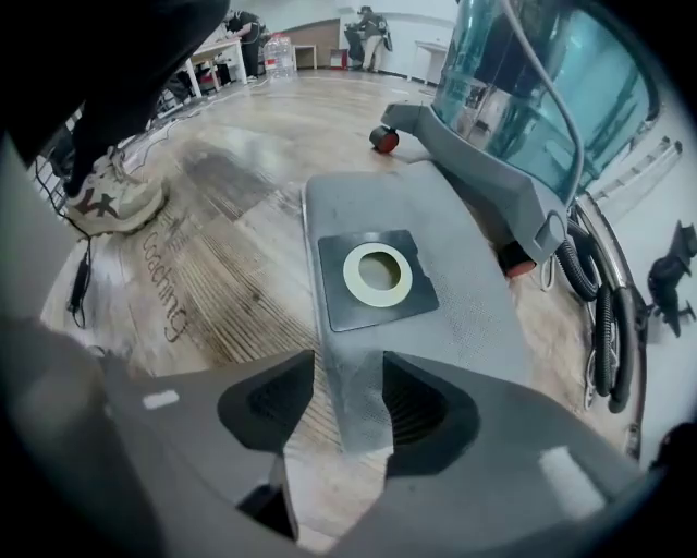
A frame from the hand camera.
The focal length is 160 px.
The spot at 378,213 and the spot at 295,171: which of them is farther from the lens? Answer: spot at 295,171
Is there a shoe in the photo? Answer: Yes, on the left.
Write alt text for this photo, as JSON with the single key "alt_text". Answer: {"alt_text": "Fisheye view past two gripper fingers towards a ring on a dark square, resting on a grey surface above a wood-look floor."}
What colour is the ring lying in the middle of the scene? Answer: Pale cream or yellow
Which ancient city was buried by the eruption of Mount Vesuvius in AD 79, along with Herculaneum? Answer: The Roman city of Pompeii was buried by the eruption.
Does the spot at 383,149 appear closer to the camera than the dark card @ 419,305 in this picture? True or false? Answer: False.
